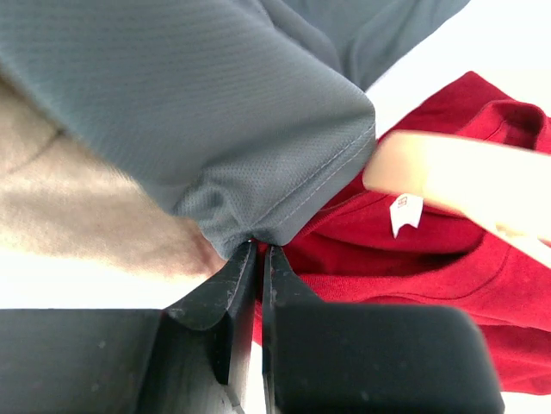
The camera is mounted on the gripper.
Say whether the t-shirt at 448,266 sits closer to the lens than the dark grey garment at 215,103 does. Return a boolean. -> false
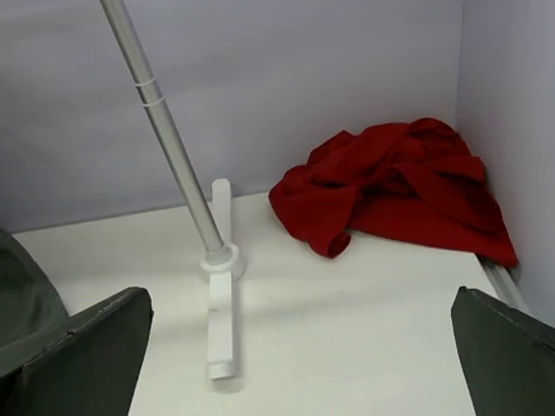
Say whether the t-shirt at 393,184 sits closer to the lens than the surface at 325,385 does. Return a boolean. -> false
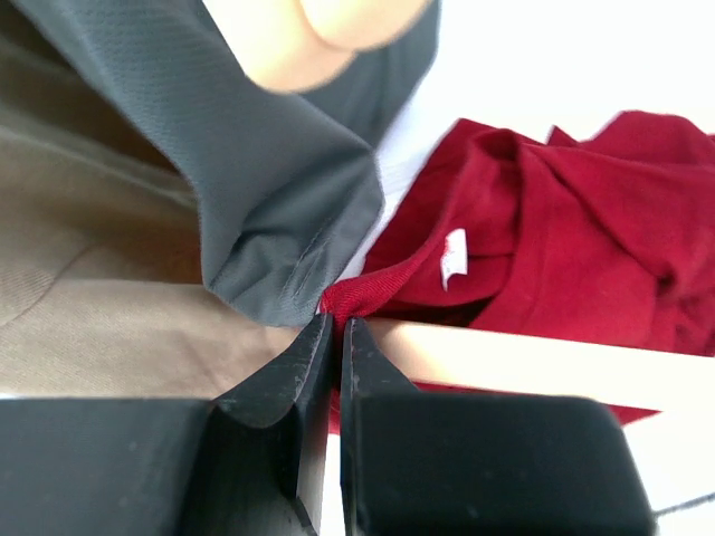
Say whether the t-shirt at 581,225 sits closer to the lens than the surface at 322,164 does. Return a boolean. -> false
